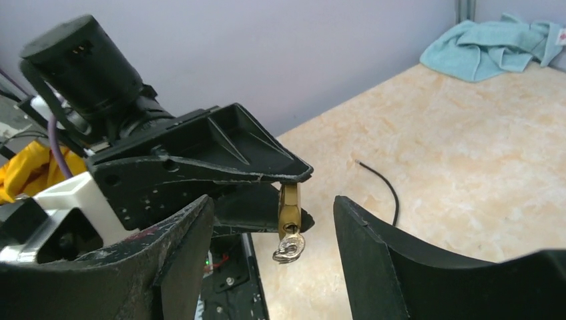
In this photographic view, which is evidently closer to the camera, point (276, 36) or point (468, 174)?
point (468, 174)

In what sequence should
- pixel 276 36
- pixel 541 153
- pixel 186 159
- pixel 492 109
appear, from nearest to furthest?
pixel 186 159
pixel 541 153
pixel 492 109
pixel 276 36

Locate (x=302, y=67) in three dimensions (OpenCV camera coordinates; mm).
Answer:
(50, -244, 739)

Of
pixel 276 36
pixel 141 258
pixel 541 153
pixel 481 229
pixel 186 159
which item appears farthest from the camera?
pixel 276 36

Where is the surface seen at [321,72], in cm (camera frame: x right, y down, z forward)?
(10.1, -23.7, 76.2)

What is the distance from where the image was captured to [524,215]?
0.422 m

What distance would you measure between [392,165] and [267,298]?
343mm

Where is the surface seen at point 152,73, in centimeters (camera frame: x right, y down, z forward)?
(-29.8, -20.3, 65.4)

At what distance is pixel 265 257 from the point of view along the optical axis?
21.51 inches

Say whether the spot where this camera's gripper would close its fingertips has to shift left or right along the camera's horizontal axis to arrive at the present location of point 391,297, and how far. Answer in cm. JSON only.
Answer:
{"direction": "right", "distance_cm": 3.3}

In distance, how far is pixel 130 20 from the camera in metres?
0.582

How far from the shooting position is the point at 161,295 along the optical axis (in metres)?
0.081

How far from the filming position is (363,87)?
2.704 ft

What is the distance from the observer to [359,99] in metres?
0.760

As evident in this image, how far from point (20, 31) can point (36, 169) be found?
305 mm

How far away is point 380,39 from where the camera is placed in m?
0.748

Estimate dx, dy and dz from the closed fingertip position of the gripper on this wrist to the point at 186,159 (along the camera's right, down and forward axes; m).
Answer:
(-0.052, -0.022, 0.019)

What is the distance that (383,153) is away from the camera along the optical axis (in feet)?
1.985

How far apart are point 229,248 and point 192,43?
451 millimetres

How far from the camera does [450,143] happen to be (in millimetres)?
556

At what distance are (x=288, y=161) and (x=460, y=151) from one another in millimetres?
492

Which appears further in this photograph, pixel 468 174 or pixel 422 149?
pixel 422 149

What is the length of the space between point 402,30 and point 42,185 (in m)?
0.982

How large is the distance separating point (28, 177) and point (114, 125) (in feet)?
2.087

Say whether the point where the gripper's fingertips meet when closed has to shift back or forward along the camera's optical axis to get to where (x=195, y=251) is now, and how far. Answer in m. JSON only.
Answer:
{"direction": "back", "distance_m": 0.034}

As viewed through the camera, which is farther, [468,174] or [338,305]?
[468,174]

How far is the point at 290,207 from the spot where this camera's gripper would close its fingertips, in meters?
0.017
